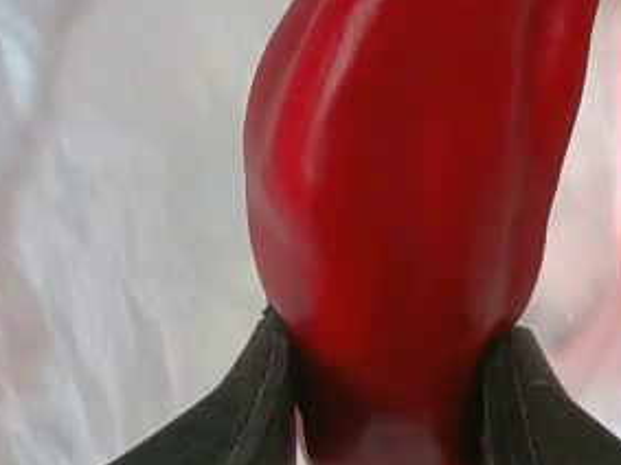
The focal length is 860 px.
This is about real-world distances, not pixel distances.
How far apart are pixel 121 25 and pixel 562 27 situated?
25.1 cm

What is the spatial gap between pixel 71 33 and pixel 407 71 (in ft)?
0.858

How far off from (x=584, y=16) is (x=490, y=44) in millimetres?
17

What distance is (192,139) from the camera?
1.123 ft

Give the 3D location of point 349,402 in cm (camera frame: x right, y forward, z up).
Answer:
(0.5, 10.3, -2.0)

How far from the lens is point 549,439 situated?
0.298ft

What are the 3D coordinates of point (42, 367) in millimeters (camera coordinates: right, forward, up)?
(-120, 413, -62)

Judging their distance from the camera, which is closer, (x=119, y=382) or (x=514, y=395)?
(x=514, y=395)

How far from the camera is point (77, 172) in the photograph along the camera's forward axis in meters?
0.363

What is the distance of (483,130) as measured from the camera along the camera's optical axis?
0.109 m

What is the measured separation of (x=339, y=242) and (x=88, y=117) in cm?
25.8

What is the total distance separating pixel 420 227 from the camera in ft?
0.373

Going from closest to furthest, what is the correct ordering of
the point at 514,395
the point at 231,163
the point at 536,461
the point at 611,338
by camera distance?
the point at 536,461
the point at 514,395
the point at 611,338
the point at 231,163

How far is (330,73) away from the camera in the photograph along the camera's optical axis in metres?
0.104

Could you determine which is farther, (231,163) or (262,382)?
(231,163)

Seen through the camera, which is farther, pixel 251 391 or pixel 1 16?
pixel 1 16

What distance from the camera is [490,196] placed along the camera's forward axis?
4.48 inches

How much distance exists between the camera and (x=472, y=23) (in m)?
0.103

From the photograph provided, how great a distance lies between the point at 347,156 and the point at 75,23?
0.839ft

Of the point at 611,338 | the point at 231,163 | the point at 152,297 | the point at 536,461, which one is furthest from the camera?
the point at 152,297

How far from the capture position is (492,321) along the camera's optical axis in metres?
0.125

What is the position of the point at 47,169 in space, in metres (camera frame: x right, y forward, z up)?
(-0.104, 0.366, 0.025)
